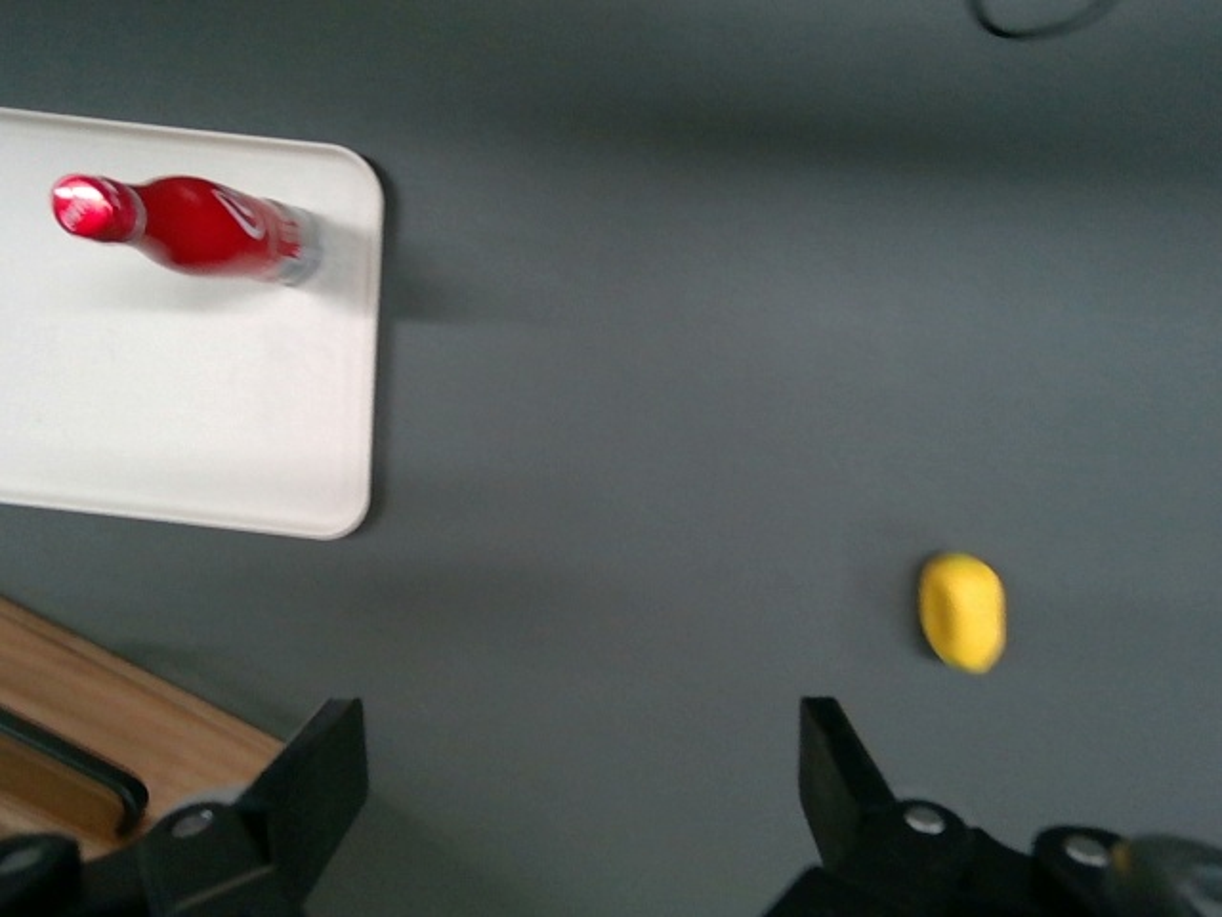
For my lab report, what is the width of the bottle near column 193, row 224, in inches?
Roughly 1.9 inches.
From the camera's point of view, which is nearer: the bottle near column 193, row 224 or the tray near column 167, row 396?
The bottle.
